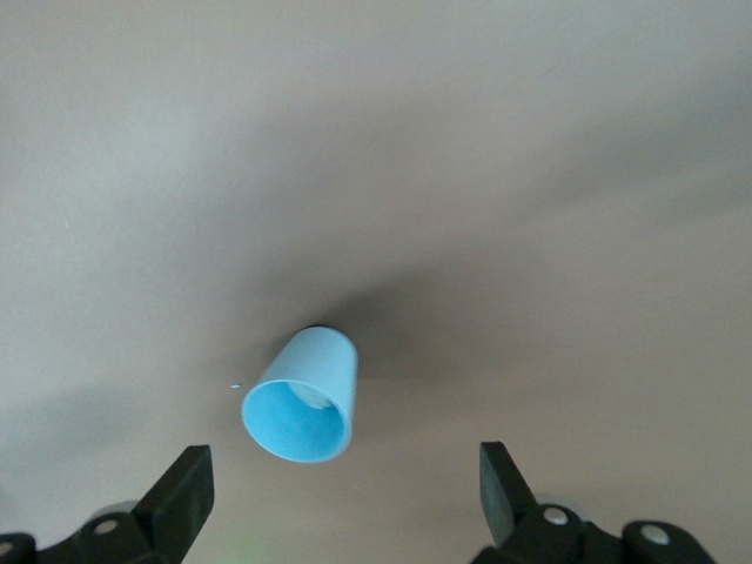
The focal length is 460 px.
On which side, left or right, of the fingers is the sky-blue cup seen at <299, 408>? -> Left.
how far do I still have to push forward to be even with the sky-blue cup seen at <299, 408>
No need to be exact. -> 19cm.
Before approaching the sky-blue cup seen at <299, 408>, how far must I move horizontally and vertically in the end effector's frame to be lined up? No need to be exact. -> Left 5cm, down 6cm.
